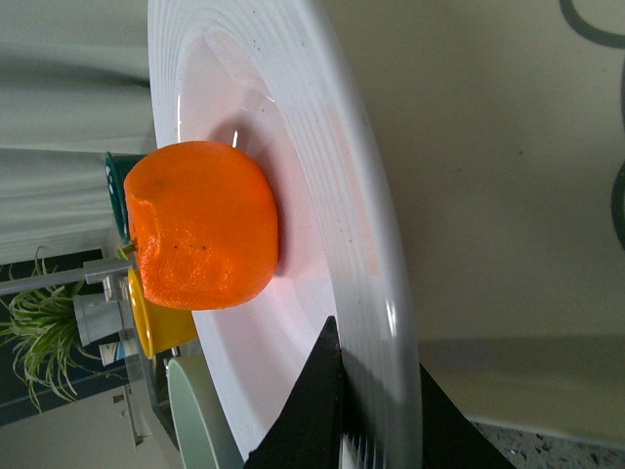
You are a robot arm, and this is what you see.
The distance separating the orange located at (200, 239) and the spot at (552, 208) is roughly 10.4 cm.
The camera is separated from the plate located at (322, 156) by 6.8 cm.
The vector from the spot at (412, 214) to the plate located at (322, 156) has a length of 5.3 cm.
